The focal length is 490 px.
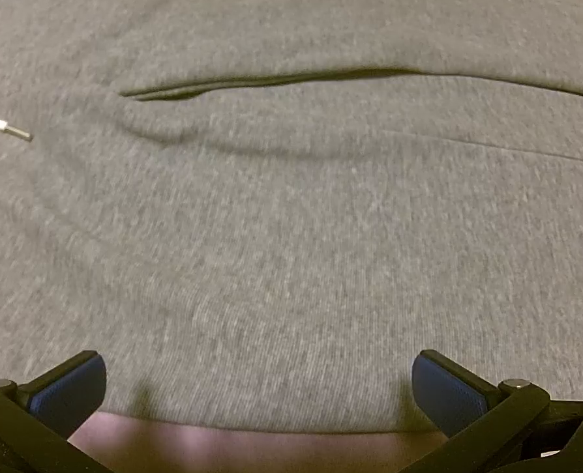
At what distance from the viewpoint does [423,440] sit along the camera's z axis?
0.154 metres

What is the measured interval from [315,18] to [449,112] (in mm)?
124

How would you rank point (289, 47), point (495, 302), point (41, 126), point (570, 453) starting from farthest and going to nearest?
1. point (289, 47)
2. point (41, 126)
3. point (495, 302)
4. point (570, 453)

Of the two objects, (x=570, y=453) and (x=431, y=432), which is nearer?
(x=570, y=453)

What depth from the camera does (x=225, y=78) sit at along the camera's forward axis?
0.266 metres

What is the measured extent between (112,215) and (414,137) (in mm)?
153

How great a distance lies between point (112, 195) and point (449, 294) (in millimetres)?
151

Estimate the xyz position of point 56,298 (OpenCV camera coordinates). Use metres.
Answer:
(-0.092, 0.025, 0.177)

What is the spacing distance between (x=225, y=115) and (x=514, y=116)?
0.167 meters

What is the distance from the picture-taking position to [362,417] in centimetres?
15.8

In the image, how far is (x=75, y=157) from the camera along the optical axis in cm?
22.3

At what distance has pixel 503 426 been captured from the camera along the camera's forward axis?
0.264 feet

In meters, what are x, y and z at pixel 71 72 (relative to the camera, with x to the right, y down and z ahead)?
(-0.133, -0.101, 0.266)

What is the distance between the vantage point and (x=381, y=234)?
0.680 ft

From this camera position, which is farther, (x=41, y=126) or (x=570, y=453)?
(x=41, y=126)

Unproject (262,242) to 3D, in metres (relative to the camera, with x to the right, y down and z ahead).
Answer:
(-0.012, 0.003, 0.201)

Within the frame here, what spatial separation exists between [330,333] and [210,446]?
60 mm

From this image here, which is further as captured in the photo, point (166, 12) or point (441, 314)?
point (166, 12)

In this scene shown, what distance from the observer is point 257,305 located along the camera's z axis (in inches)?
7.22

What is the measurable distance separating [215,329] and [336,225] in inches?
2.73

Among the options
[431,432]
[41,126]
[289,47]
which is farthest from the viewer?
[289,47]

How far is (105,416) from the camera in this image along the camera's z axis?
0.153m

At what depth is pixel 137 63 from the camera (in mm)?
271
